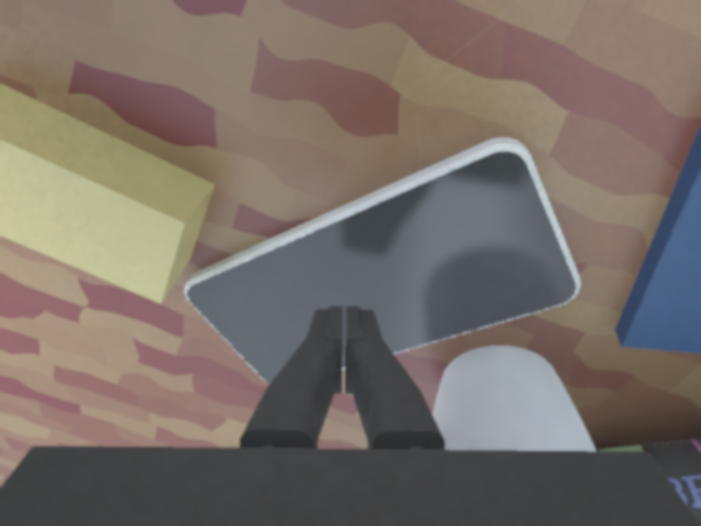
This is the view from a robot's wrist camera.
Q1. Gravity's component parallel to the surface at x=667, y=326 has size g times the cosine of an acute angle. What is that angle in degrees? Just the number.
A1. 90

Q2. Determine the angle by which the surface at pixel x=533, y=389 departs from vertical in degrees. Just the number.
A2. 10

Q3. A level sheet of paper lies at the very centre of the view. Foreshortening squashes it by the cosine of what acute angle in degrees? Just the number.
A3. 38

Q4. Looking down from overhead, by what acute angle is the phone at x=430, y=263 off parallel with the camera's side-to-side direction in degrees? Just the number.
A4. 31

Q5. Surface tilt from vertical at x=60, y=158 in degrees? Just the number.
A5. 1

